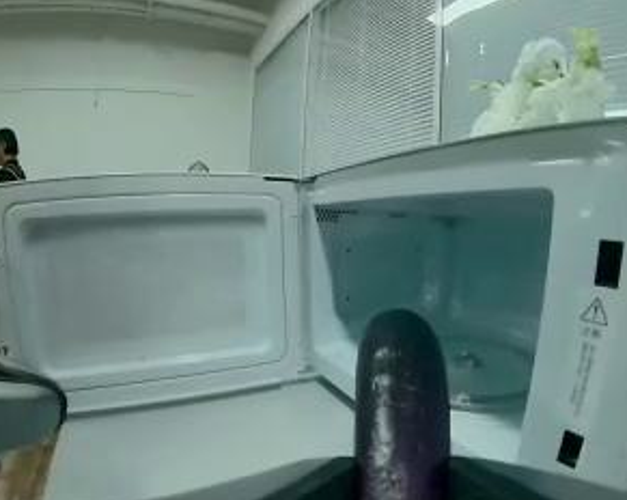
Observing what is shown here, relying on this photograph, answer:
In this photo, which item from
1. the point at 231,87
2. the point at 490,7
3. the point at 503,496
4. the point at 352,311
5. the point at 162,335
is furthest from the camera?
the point at 231,87

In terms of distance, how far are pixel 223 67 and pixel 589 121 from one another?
3.357m

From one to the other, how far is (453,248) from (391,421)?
0.457m

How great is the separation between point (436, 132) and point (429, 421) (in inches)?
45.91

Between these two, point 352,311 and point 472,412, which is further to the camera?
point 352,311

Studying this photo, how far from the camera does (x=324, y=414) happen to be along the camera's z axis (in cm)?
32.9

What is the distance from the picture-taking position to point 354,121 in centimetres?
155.4

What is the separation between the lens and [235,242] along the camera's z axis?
377mm

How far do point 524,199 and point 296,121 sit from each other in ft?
7.042

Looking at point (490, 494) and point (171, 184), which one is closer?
point (490, 494)

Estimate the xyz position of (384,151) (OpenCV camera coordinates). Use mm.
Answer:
(286, -420, 1349)

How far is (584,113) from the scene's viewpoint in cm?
17.6

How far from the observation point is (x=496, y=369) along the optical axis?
296 mm

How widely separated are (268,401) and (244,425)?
0.170ft

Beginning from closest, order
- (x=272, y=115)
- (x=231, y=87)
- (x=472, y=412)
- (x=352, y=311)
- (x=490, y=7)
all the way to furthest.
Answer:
(x=472, y=412) < (x=352, y=311) < (x=490, y=7) < (x=272, y=115) < (x=231, y=87)

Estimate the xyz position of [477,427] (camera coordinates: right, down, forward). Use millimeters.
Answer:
(121, 137, 204)

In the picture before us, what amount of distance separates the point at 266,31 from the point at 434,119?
230.8 centimetres

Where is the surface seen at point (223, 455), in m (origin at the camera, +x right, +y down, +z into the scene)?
(-0.091, 0.181, 0.266)

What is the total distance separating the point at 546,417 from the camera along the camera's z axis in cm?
13.2

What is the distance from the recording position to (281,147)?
2.359m

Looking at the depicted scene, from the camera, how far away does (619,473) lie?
0.234 ft

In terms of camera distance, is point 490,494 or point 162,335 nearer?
point 490,494

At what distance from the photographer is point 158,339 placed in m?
0.355
